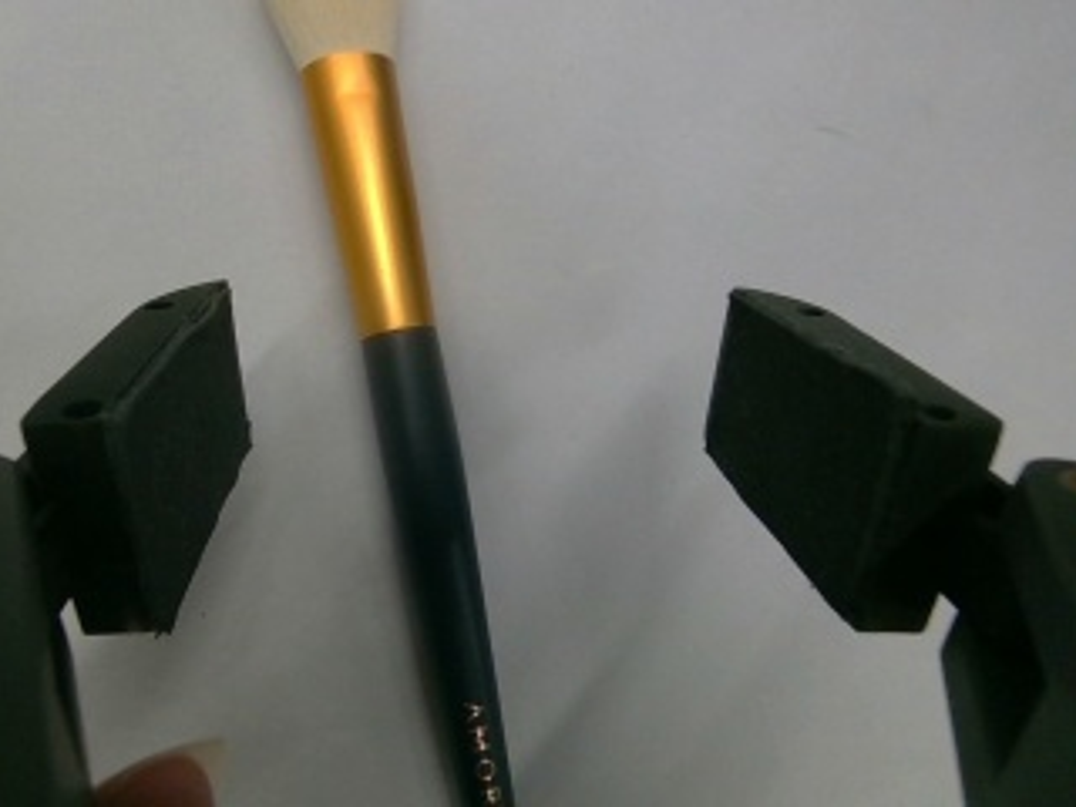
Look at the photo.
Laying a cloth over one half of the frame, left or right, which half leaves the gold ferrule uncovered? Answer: right
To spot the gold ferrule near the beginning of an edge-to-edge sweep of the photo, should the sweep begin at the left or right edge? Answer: left
